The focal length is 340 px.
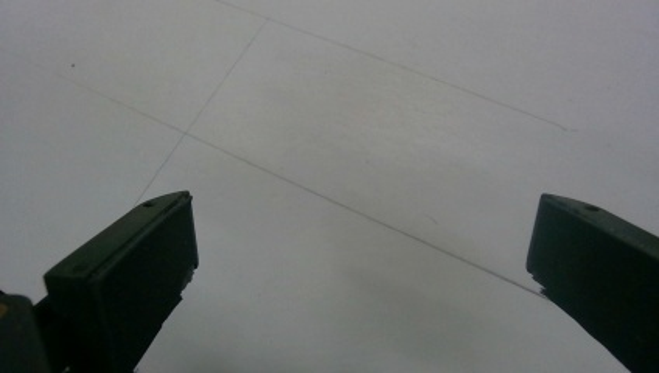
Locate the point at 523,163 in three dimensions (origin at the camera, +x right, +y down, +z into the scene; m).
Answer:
(0.104, -0.012, 0.180)

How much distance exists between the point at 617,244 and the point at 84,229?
210mm

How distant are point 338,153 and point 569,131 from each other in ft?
0.424

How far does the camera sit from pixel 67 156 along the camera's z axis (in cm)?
18.5

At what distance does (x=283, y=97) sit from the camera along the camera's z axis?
0.642 feet

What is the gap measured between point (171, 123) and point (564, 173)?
8.53 inches

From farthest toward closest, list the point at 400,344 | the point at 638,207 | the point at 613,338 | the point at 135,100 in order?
the point at 135,100
the point at 638,207
the point at 400,344
the point at 613,338

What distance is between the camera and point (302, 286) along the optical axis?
16.0 centimetres

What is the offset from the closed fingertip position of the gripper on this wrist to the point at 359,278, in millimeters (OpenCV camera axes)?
(6, 38, 48)

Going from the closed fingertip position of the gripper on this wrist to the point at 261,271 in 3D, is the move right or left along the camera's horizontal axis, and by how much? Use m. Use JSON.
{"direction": "left", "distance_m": 0.041}

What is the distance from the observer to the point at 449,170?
17.9 cm

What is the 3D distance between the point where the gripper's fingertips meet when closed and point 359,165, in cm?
7.1

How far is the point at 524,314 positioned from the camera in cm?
15.5

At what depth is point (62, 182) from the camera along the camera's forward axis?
0.590 feet

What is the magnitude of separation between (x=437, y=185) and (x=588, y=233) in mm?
103

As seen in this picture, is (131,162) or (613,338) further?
(131,162)

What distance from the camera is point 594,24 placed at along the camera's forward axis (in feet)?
0.691

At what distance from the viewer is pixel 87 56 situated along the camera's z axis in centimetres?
20.9

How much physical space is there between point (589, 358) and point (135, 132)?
0.251 m

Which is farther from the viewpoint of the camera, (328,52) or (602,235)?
(328,52)

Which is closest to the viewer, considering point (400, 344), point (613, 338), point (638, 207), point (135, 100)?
point (613, 338)

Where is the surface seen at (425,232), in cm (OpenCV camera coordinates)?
(4.8, 2.3, 16.8)

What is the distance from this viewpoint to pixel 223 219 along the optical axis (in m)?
0.172

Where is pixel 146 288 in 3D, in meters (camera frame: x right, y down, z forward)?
(-0.038, 0.021, 0.069)

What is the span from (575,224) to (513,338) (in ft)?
0.322

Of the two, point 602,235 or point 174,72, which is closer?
point 602,235

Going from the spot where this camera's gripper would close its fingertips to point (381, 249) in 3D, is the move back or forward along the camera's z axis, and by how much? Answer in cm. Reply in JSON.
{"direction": "forward", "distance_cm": 5.3}
